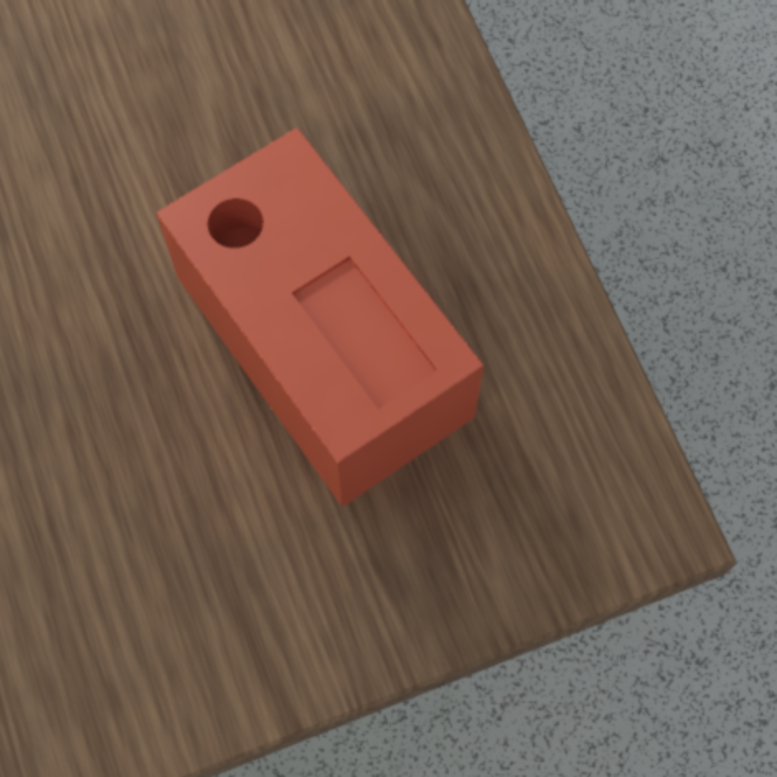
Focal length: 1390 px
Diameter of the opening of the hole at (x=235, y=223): 3 cm
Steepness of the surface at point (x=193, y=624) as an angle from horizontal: 0°
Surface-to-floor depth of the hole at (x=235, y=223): 3 cm
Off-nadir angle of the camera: 21°
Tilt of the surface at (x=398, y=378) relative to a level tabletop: 0°
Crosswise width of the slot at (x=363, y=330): 3 cm
